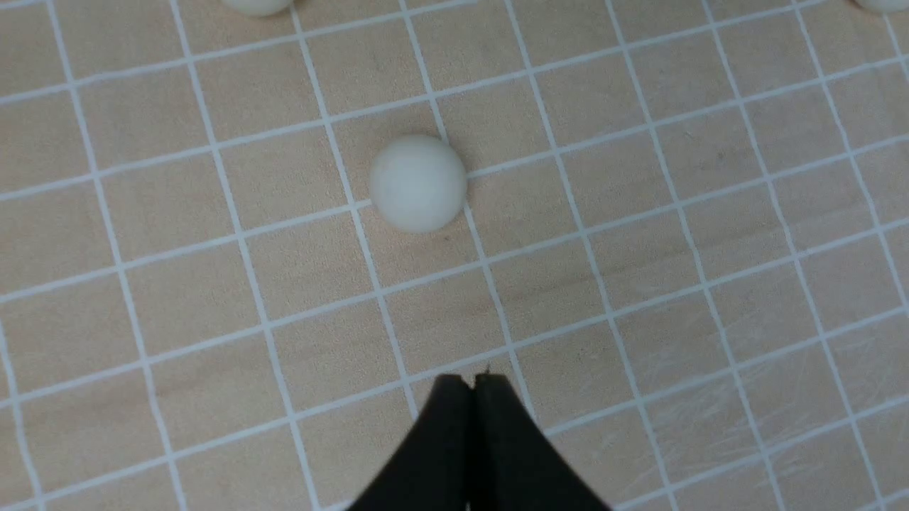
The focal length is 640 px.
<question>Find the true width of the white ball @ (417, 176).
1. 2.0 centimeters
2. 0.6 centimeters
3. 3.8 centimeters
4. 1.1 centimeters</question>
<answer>3. 3.8 centimeters</answer>
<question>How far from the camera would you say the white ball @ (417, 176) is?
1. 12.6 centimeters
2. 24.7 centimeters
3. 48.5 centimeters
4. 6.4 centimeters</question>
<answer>2. 24.7 centimeters</answer>
